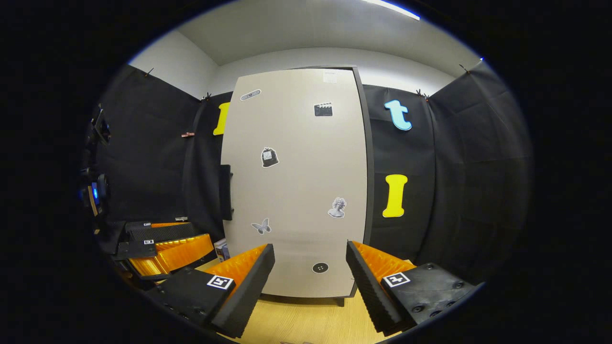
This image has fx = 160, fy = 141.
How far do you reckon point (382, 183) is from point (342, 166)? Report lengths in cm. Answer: 67.7 cm
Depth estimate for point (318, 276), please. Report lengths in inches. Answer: 13.5 in
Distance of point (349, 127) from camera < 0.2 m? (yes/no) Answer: No
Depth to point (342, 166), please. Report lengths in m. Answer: 0.340 m
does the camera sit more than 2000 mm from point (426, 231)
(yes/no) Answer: No
